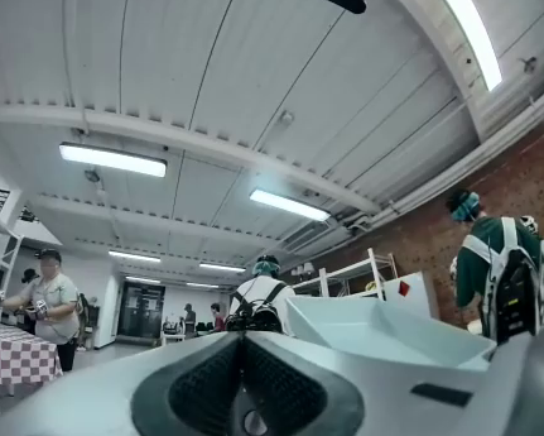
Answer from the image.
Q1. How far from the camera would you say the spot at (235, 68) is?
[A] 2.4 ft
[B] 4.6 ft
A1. B

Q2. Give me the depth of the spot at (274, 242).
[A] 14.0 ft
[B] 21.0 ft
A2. A

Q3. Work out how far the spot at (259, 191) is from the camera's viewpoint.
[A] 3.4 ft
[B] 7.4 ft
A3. B

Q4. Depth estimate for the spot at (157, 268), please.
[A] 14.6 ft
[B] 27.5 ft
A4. A

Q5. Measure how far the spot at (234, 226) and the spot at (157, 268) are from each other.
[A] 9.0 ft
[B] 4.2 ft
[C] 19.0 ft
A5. A

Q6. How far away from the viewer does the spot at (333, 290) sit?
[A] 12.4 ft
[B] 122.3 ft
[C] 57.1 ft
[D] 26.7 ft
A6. A

